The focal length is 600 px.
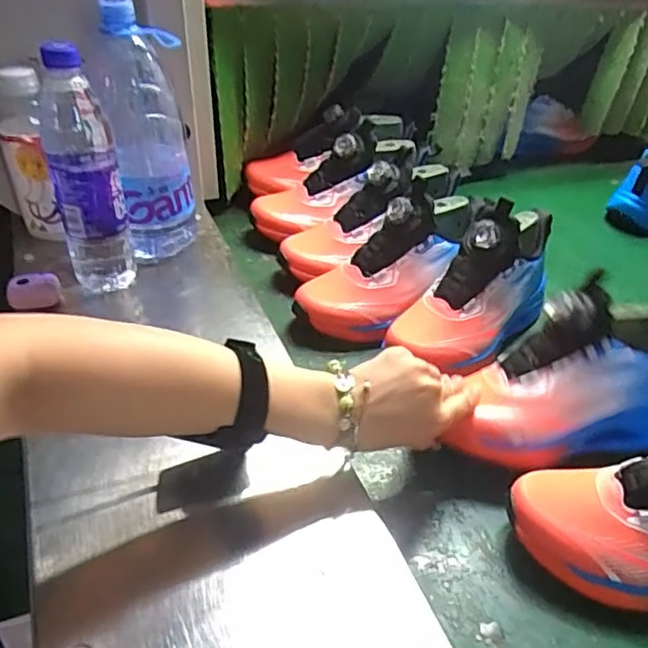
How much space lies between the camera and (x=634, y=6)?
92.1 cm

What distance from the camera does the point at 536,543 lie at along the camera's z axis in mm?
418

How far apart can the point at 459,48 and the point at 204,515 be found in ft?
2.392

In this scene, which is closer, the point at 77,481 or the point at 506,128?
the point at 77,481

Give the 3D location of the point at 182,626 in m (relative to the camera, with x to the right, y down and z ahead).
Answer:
(-0.088, 0.188, 0.358)

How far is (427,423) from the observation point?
430 mm

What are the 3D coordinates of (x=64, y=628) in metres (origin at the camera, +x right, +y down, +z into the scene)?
(-0.161, 0.189, 0.358)

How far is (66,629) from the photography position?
1.169 feet

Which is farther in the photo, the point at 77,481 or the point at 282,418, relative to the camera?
the point at 77,481

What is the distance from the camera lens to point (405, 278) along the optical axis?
0.663 metres

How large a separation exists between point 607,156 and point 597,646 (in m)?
0.949

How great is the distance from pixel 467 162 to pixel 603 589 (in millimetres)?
727

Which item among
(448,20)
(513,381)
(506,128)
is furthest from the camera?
(506,128)

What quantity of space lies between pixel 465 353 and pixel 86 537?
38.4 cm

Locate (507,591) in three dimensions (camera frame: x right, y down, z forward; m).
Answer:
(0.133, 0.195, 0.415)

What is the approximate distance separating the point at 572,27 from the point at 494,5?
0.489 ft

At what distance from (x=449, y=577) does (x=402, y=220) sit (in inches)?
14.60

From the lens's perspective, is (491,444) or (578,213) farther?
(578,213)

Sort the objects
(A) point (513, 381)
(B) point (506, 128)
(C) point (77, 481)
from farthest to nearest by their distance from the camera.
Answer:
1. (B) point (506, 128)
2. (A) point (513, 381)
3. (C) point (77, 481)

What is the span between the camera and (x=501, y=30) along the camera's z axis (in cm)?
85.7

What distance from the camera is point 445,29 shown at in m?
0.847

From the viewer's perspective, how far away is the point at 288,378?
0.419 meters

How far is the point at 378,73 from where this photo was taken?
871 mm
